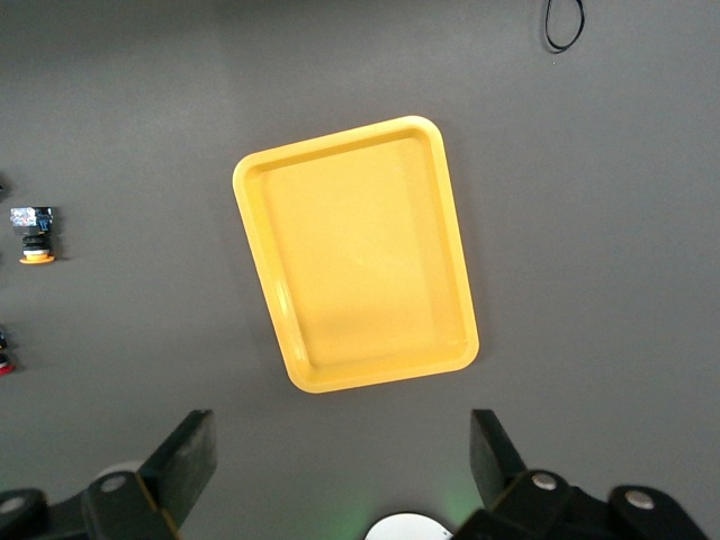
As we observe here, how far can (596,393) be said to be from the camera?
0.605m

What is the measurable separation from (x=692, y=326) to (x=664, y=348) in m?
0.044

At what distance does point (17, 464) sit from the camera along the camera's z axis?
72.7 cm

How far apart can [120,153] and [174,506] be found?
1.906ft

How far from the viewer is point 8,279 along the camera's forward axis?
644 mm

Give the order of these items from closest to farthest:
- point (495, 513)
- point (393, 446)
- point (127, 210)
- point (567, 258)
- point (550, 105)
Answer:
point (495, 513), point (550, 105), point (567, 258), point (127, 210), point (393, 446)

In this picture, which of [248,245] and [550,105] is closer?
[550,105]

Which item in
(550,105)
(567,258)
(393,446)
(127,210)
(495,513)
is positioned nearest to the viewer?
(495,513)

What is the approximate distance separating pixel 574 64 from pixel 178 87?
19.16 inches

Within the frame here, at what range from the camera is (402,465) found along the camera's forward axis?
26.05 inches

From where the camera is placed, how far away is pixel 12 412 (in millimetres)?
702

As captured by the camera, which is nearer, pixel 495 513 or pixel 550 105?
pixel 495 513

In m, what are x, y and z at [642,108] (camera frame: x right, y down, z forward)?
(0.332, -0.193, 0.511)

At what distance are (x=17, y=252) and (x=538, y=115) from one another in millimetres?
745

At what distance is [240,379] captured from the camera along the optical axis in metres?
0.650

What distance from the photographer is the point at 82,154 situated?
23.11 inches

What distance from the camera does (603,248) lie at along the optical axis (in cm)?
55.5

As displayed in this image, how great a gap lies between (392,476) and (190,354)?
358mm

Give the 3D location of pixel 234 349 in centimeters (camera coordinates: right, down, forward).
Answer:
(-18.9, 11.4, 63.9)

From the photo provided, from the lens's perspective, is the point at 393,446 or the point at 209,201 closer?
the point at 209,201

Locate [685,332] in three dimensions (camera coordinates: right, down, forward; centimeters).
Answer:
(42.8, 8.1, 57.2)

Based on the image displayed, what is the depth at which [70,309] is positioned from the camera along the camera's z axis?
0.647 meters

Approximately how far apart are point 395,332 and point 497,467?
49.4cm
